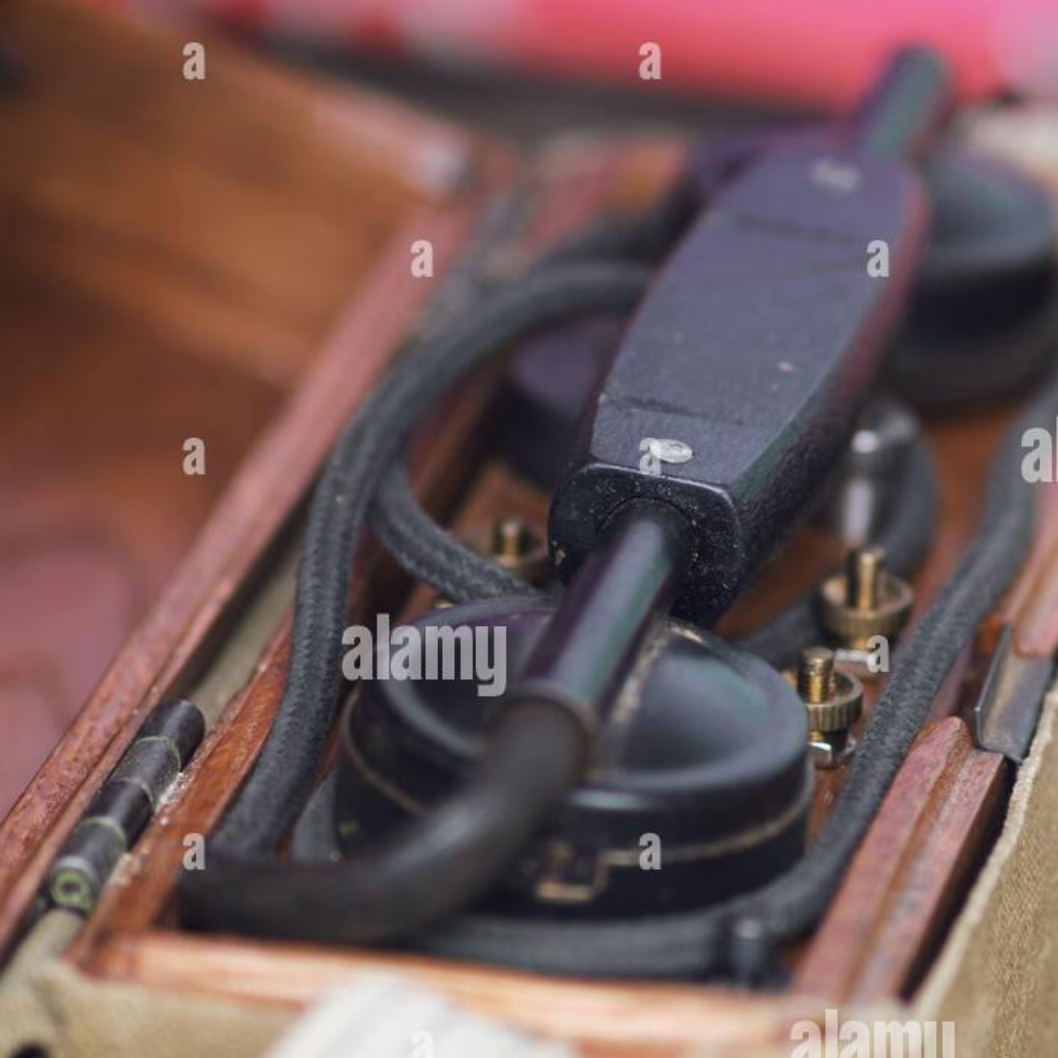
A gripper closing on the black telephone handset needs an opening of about 4.7 cm.
